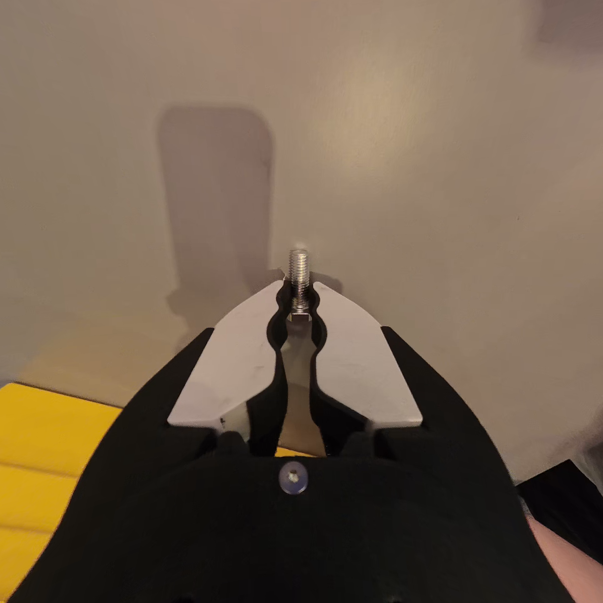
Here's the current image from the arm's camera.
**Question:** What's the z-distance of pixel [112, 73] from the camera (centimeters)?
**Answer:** 9.7 centimeters

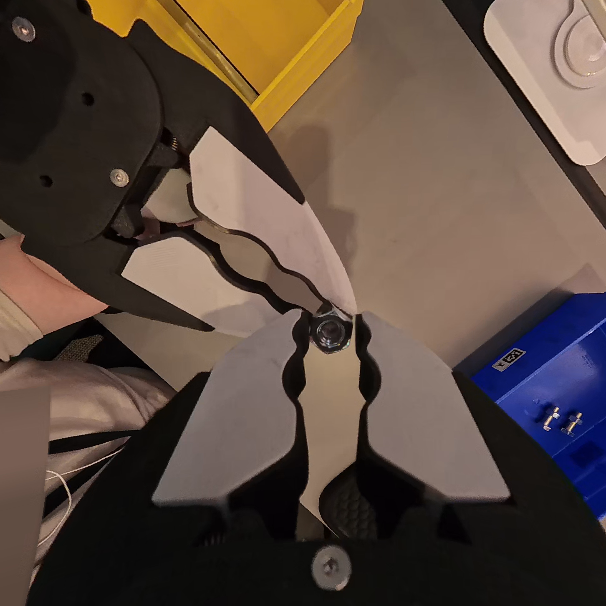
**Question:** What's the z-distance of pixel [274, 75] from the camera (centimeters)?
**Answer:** 43.1 centimeters

